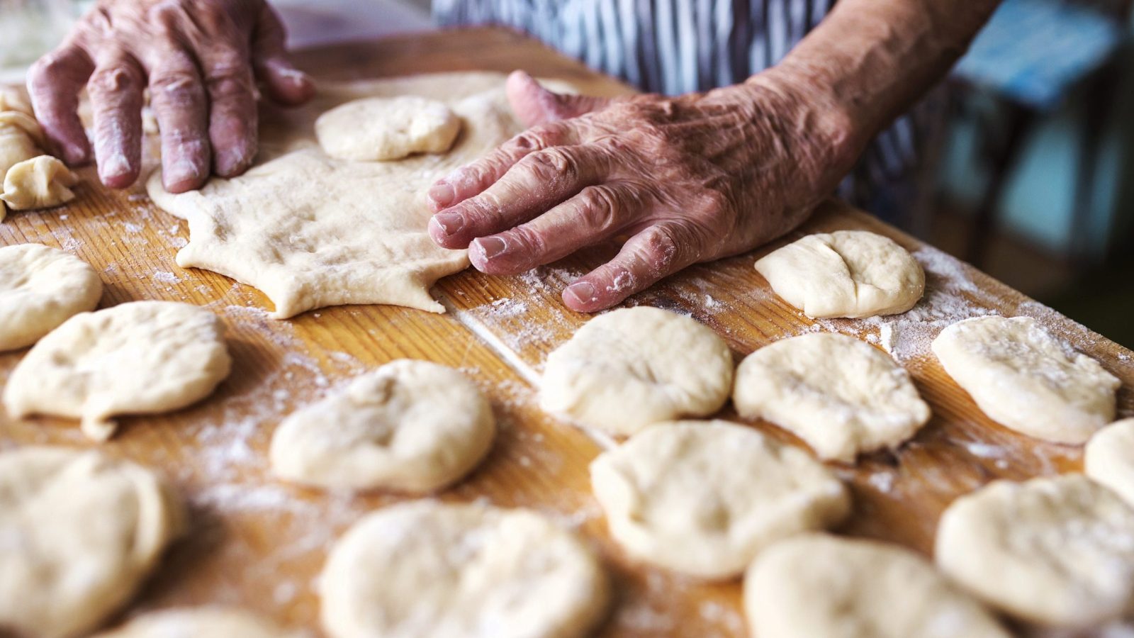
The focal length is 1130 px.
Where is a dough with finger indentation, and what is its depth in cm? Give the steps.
Position in the image: (388, 432)
Edges: (270, 453), (490, 412)
Size in pixels = √((490 − 270)² + (453 − 412)²) = 224 px
True size ≈ 8.1 cm
Distance = focal length × true size / size in pixels = 1130 × 8.1 / 224 = 40.9 cm
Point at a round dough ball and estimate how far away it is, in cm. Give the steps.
Position in the image: (711, 496)
Edges: (595, 494), (848, 496)
Size in pixels = √((848 − 595)² + (496 − 494)²) = 253 px
True size ≈ 8.8 cm
Distance = focal length × true size / size in pixels = 1130 × 8.8 / 253 = 39.3 cm
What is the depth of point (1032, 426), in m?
0.435
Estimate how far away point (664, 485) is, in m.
0.397
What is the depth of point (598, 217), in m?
0.503
